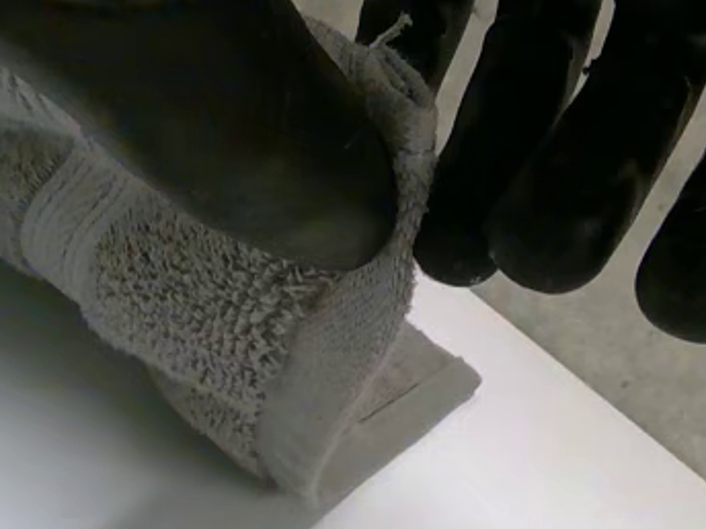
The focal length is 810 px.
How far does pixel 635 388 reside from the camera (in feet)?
1.956

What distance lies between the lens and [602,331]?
1.968ft

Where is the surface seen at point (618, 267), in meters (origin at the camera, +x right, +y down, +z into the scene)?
(0.198, 0.002, 0.590)

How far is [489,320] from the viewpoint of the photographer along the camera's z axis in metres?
0.587

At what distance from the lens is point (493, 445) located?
394 millimetres

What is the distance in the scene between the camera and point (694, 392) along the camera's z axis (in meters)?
0.579

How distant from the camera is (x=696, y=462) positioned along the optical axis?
0.584m

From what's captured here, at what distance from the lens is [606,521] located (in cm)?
39.7

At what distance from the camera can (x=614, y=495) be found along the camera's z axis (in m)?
0.437

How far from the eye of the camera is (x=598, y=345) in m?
0.603
